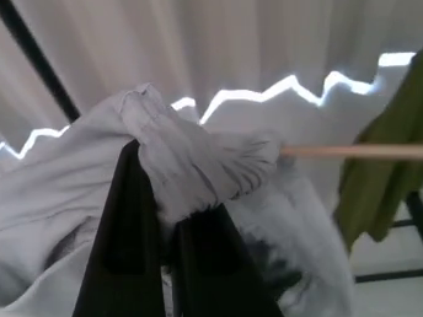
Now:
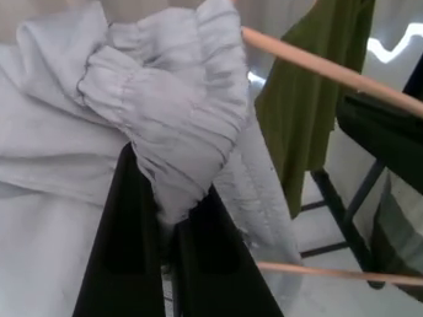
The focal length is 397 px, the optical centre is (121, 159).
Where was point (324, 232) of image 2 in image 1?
[407, 255]
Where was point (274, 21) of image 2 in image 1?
[373, 17]
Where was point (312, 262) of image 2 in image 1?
[391, 286]
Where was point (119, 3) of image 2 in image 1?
out of view
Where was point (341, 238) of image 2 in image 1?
out of view
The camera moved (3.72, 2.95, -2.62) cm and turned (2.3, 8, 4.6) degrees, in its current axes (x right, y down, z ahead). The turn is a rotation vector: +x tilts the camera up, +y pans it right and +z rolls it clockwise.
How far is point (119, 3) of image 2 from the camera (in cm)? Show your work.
In image 1: out of view, so can't triangulate
Depth by eye ≈ 117.9 cm
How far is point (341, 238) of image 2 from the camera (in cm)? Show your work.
In image 1: out of view, so can't triangulate
Depth by eye ≈ 121.4 cm
